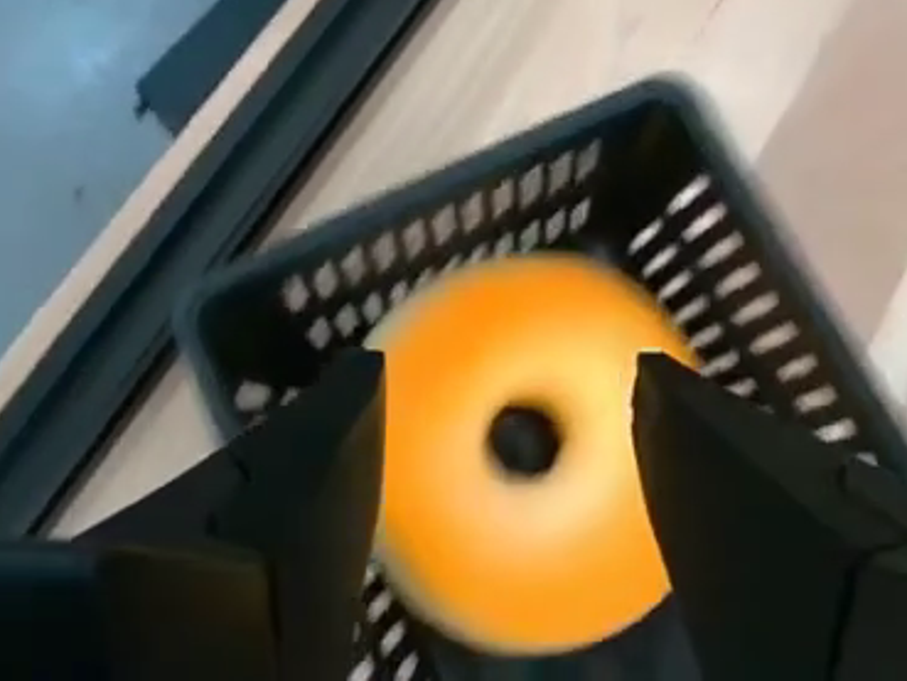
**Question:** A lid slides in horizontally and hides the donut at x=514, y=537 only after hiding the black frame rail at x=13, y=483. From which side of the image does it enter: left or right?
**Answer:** left

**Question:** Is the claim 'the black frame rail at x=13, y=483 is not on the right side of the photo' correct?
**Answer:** yes

